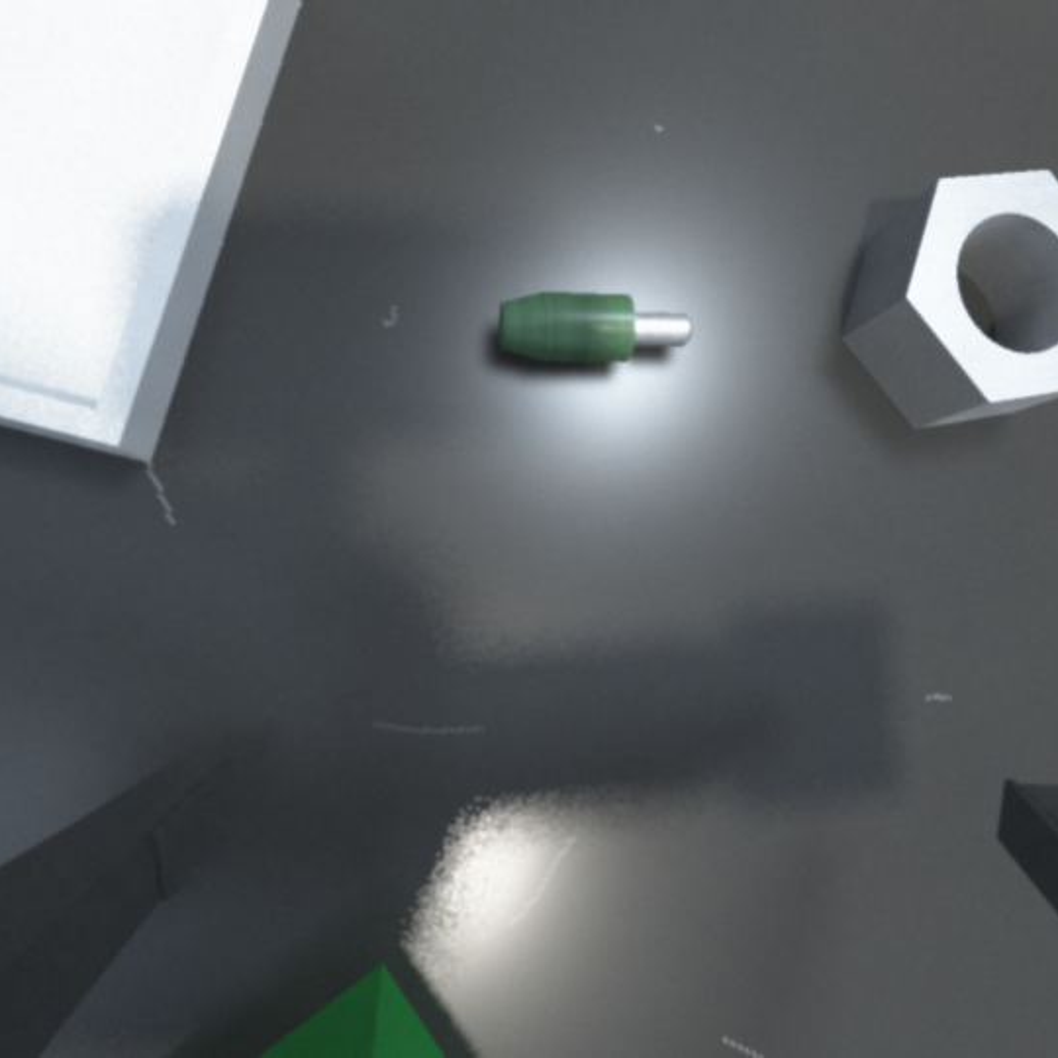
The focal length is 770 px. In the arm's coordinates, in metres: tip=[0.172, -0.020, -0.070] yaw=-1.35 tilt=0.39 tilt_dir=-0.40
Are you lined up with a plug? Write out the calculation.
Plug: pixel (586, 326)
Going straight down, the gripper lands at: (576, 759)
Error right in the image: about -0.002 m
Error up in the image: about 0.070 m
Image right, in the arm's axes = (cos(yaw), sin(yaw)) = (cos(-1.35), sin(-1.35)) = (0.219, -0.976)
Image up, in the arm's axes = (-sin(yaw), cos(yaw)) = (0.976, 0.219)
Move = error right * image right + error up * image up = -0.002 * (0.219, -0.976) + 0.070 * (0.976, 0.219) = (0.068, 0.017) m
New position = tip + move = (0.172, -0.020) + (0.068, 0.017) = (0.240, -0.003) m
Length of the move = sqrt(0.068^2 + 0.017^2) = 0.070 m
Lined up (within 0.02 m)? 0.070 >= 0.02, so no
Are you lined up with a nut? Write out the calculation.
Nut: pixel (1021, 283)
Going straight down, the gripper lands at: (576, 759)
Error right in the image: about 0.082 m
Error up in the image: about 0.087 m
Image right, in the arm's axes = (cos(yaw), sin(yaw)) = (cos(-1.35), sin(-1.35)) = (0.219, -0.976)
Image up, in the arm's axes = (-sin(yaw), cos(yaw)) = (0.976, 0.219)
Move = error right * image right + error up * image up = 0.082 * (0.219, -0.976) + 0.087 * (0.976, 0.219) = (0.103, -0.061) m
New position = tip + move = (0.172, -0.020) + (0.103, -0.061) = (0.275, -0.081) m
Length of the move = sqrt(0.103^2 + (-0.061)^2) = 0.120 m
Lined up (within 0.02 m)? 0.120 >= 0.02, so no
